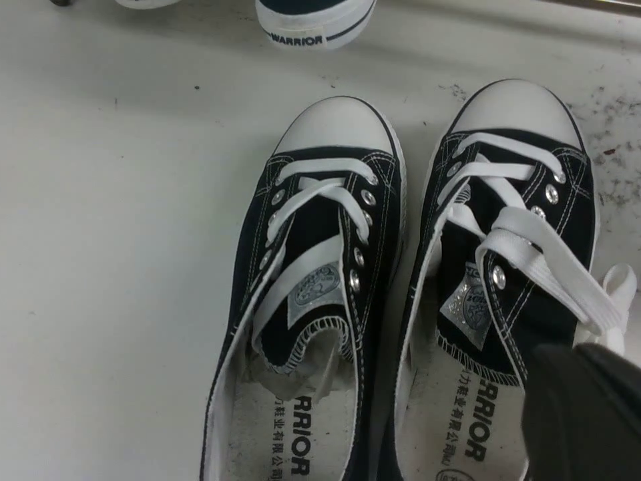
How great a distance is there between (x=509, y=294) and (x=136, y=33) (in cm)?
39.4

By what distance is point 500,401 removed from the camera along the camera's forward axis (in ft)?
0.884

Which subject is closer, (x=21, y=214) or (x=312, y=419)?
(x=312, y=419)

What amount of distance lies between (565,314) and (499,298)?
3.6 centimetres

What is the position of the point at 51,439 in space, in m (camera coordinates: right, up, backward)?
(-0.138, -0.102, -0.310)

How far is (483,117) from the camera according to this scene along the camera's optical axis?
332mm

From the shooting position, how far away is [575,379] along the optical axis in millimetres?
101

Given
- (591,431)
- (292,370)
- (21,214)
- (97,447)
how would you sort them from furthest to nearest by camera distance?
(21,214)
(97,447)
(292,370)
(591,431)

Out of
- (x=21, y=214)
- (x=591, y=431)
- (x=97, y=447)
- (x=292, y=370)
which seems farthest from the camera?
(x=21, y=214)

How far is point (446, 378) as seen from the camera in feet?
0.918

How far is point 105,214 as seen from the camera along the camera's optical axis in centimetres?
39.4

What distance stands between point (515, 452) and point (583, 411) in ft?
0.612

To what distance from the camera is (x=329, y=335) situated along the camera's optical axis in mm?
240

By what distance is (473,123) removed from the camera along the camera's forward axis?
1.084ft

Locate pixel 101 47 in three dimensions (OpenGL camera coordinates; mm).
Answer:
(-180, 158, -499)

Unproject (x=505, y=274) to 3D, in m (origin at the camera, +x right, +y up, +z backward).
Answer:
(0.077, -0.014, -0.255)

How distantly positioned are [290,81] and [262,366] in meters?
0.249

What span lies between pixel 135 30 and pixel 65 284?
0.247m

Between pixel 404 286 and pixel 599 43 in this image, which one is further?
pixel 599 43

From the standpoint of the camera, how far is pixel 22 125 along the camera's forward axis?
1.488 ft

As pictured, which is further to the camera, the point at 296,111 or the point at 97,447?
the point at 296,111

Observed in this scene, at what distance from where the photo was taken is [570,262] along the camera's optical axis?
24.4cm

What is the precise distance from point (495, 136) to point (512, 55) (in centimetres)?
15.6
